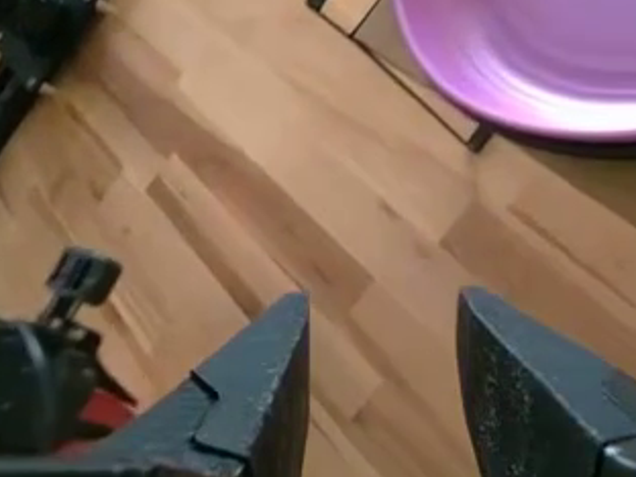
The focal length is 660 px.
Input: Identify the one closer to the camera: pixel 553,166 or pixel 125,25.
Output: Pixel 553,166.
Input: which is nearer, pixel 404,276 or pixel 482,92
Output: Pixel 482,92.
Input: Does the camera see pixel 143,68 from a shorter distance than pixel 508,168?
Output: No.
